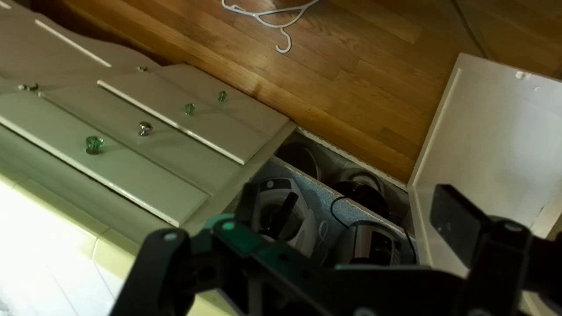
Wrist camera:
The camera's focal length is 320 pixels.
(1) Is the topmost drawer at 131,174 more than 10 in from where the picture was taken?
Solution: Yep.
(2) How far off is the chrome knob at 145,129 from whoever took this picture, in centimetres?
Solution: 74.3
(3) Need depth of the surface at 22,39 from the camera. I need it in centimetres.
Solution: 89.7
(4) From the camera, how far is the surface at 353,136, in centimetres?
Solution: 123.2
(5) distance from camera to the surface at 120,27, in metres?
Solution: 1.346
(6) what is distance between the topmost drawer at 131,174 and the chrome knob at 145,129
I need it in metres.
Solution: 0.160
